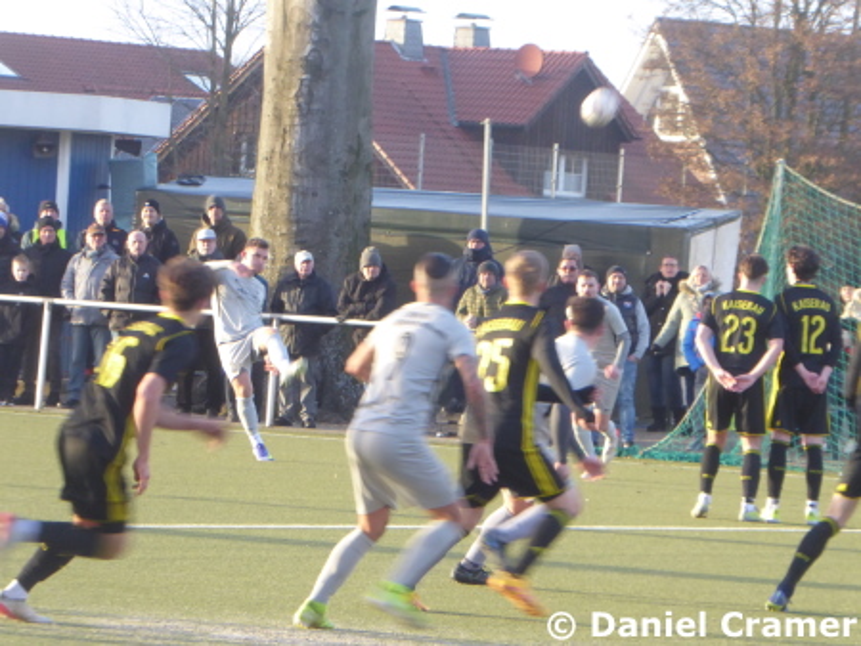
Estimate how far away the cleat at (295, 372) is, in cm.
6240.0
